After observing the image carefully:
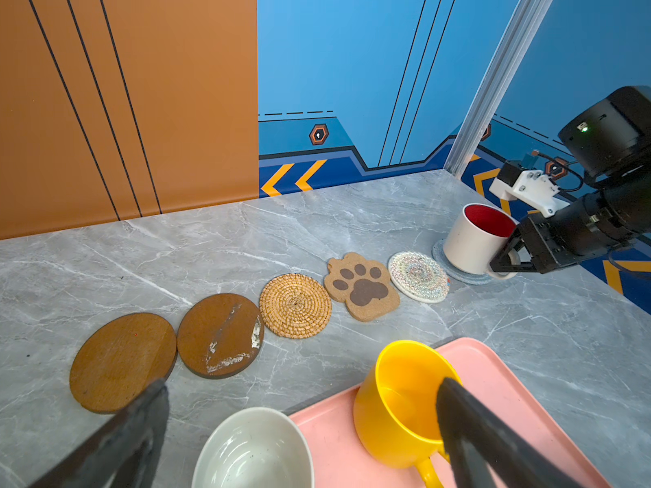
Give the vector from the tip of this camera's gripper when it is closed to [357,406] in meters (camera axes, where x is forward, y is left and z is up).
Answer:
(0.201, -0.040, -0.111)

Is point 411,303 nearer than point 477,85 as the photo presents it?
Yes

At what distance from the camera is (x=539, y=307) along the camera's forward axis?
488mm

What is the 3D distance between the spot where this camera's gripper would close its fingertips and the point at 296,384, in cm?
26.2

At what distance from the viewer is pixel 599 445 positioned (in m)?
0.348

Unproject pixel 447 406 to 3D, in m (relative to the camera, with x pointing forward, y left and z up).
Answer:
(0.093, -0.039, -0.049)

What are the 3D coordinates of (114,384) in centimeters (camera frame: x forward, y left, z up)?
(28.1, 23.0, -14.3)

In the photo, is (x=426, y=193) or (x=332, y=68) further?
(x=426, y=193)

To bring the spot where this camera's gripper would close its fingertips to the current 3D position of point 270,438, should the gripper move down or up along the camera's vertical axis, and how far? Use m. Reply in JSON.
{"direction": "down", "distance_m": 0.120}

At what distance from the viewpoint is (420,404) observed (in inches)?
11.79

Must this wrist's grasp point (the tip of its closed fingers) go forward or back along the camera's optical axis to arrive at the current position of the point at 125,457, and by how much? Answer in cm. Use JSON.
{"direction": "back", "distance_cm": 2.5}

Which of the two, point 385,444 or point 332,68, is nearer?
point 385,444

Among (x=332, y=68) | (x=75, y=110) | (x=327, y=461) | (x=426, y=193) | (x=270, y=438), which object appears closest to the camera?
(x=270, y=438)

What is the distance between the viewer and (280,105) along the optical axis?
50.9cm

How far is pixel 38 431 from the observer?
25.2 cm

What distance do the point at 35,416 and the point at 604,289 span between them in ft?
2.817

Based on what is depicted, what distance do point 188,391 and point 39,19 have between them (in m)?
0.457

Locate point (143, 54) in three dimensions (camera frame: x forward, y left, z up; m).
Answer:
(0.368, 0.262, 0.255)

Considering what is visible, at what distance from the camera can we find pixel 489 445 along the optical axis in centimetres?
7.4

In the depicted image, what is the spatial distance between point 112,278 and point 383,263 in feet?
1.427

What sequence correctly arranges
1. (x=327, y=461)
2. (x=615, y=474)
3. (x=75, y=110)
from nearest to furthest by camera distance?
1. (x=327, y=461)
2. (x=615, y=474)
3. (x=75, y=110)

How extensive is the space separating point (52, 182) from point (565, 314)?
86.1cm

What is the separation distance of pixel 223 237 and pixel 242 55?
28.4cm

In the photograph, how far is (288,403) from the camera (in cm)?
31.6

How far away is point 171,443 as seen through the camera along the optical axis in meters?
0.269

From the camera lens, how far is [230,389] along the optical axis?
0.313m

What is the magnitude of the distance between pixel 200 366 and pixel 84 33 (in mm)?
425
